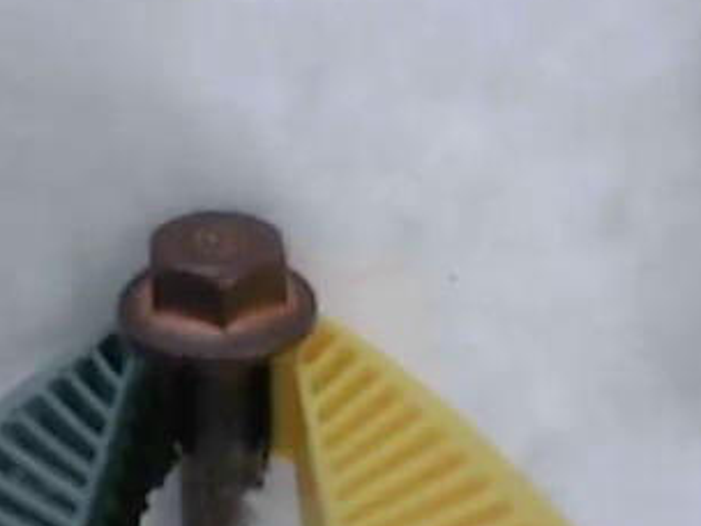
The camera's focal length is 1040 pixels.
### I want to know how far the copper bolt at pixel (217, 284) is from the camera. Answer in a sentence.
The copper bolt at pixel (217, 284) has a depth from the camera of 11.0 centimeters.

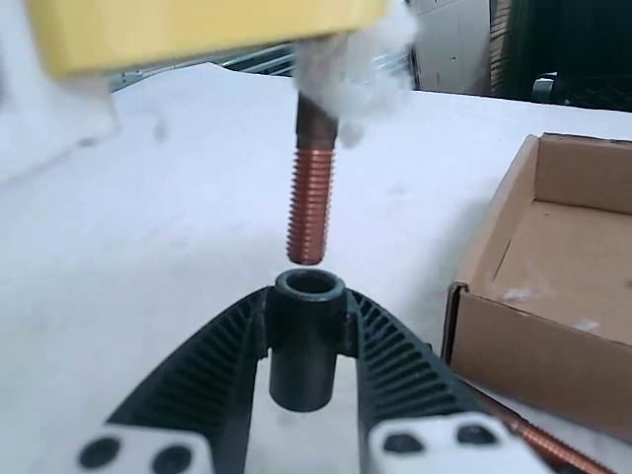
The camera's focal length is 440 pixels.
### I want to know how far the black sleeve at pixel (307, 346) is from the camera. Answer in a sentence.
The black sleeve at pixel (307, 346) has a depth from the camera of 11.5 centimeters.

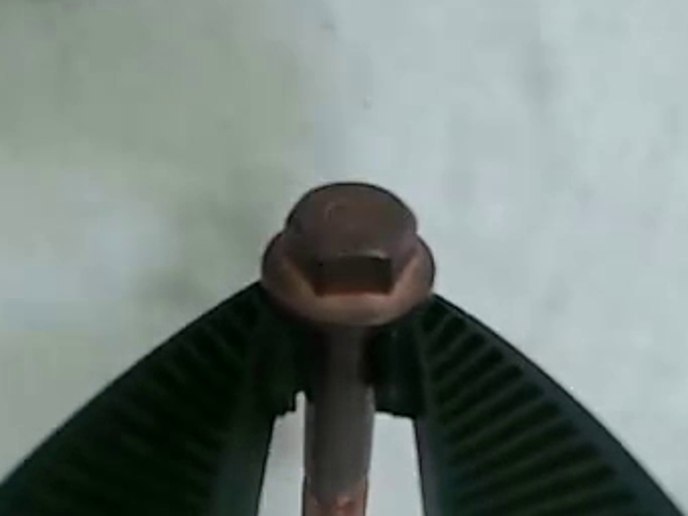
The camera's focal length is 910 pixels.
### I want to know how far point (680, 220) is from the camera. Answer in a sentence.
Point (680, 220) has a depth from the camera of 14.4 centimeters.

